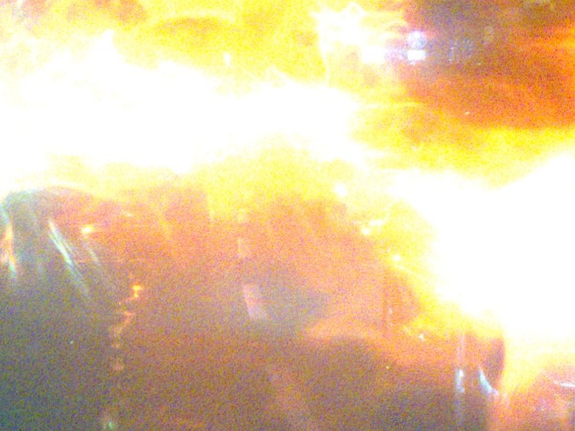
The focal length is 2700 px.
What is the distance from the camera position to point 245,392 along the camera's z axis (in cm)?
1318

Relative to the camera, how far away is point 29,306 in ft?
60.7

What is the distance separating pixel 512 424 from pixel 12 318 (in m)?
7.57

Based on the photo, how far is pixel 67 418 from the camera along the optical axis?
1197 centimetres

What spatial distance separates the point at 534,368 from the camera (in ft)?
30.7

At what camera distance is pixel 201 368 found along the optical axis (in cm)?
1417

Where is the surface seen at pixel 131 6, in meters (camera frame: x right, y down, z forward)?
(-3.71, -4.94, 64.03)

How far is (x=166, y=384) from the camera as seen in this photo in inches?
533

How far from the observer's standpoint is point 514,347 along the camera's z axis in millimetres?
9323

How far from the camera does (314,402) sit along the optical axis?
42.4 feet

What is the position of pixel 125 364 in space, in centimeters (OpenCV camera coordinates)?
(-90, 82, 1489)

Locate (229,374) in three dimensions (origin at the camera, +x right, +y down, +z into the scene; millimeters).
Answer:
(-299, 813, 13900)

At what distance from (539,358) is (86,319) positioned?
7.91 meters

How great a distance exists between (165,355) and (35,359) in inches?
29.5

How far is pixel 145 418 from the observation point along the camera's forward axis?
12374 millimetres
